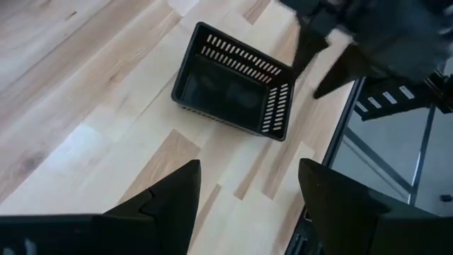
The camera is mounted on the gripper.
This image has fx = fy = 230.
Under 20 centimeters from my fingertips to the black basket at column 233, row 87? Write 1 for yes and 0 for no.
0
